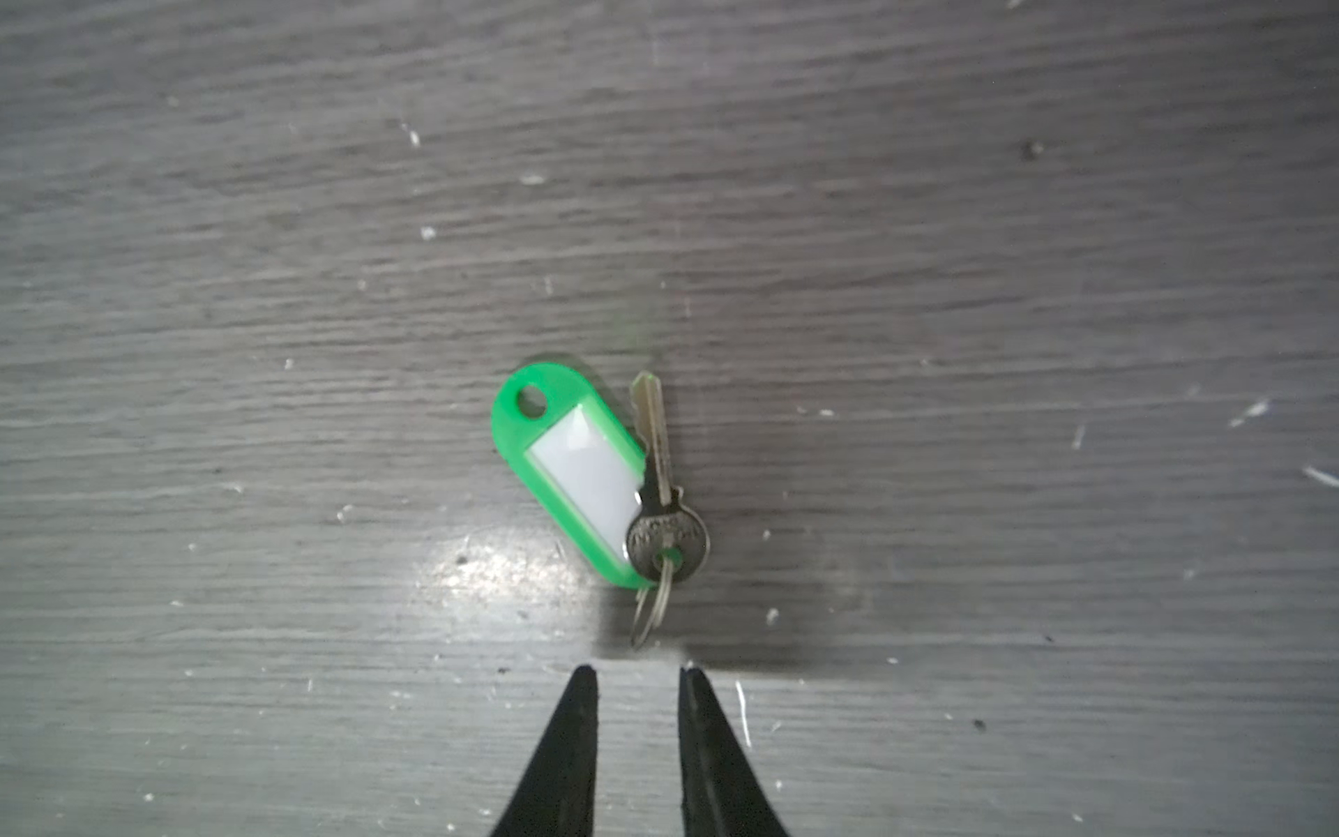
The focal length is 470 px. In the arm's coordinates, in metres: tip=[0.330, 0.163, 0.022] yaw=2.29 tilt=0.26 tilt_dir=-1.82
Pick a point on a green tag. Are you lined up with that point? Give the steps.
Green tag: at (560, 437)
Where the gripper would land: (641, 656)
Offset right in the image ≈ -0.016 m
Offset up in the image ≈ 0.047 m
Image right, in the arm's axes = (cos(yaw), sin(yaw)) = (cos(2.29), sin(2.29)) = (-0.659, 0.752)
Image up, in the arm's axes = (-sin(yaw), cos(yaw)) = (-0.752, -0.659)
Move = offset right × image right + offset up × image up = -0.016 × (-0.659, 0.752) + 0.047 × (-0.752, -0.659) = (-0.025, -0.043) m
Target = tip + move = (0.330, 0.163) + (-0.025, -0.043) = (0.305, 0.120) m
Length of the move = √((-0.025)² + (-0.043)²) = 0.050 m
Lined up (within 0.02 m)? 0.050 ≥ 0.02, so no
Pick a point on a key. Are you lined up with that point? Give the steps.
Key: at (667, 533)
Where the gripper would land: (641, 656)
Offset right in the image ≈ 0.005 m
Offset up in the image ≈ 0.029 m
Image right, in the arm's axes = (cos(yaw), sin(yaw)) = (cos(2.29), sin(2.29)) = (-0.659, 0.752)
Image up, in the arm's axes = (-sin(yaw), cos(yaw)) = (-0.752, -0.659)
Move = offset right × image right + offset up × image up = 0.005 × (-0.659, 0.752) + 0.029 × (-0.752, -0.659) = (-0.025, -0.015) m
Target = tip + move = (0.330, 0.163) + (-0.025, -0.015) = (0.305, 0.148) m
Length of the move = √((-0.025)² + (-0.015)²) = 0.029 m
Lined up (within 0.02 m)? 0.029 ≥ 0.02, so no
